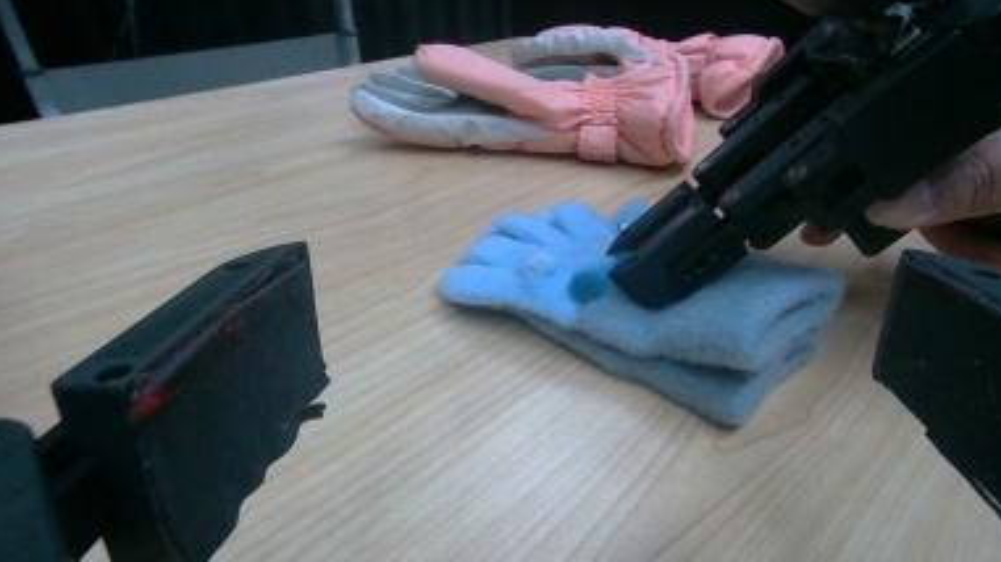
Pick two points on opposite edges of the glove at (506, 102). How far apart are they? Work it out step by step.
True size ~ 19.8 cm
Edge pixels: (353, 96), (691, 111)
Size in the image = sqrt((691 - 353)**2 + (111 - 96)**2) = 338 px
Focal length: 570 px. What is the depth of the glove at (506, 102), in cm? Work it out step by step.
Depth = focal length * true size / size in the image = 570 * 19.8 / 338 = 33.4 cm
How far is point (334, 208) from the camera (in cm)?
28.6
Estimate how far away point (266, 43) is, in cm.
152.3
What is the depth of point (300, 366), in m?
0.083
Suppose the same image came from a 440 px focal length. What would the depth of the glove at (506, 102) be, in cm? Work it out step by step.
Depth = focal length * true size / size in the image = 440 * 19.8 / 338 = 25.8 cm
